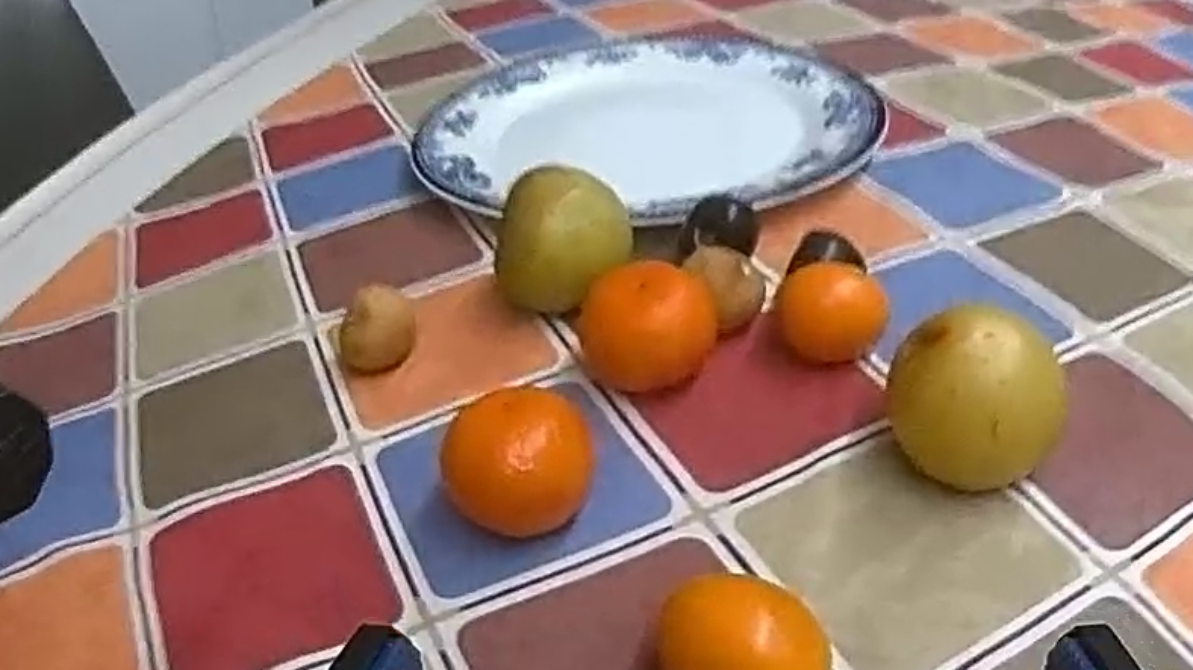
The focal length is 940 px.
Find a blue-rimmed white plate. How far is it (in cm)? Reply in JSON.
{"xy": [842, 108], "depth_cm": 42.7}
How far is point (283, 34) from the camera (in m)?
0.622
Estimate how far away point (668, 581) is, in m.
0.227
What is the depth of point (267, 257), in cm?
35.7
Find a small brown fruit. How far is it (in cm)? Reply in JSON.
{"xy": [376, 330], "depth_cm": 28.3}
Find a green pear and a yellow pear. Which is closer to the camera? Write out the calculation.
Green pear: pixel (565, 239), depth: about 29.1 cm
Yellow pear: pixel (974, 398), depth: about 22.5 cm
Comparison: 22.5 < 29.1
Closer: yellow pear
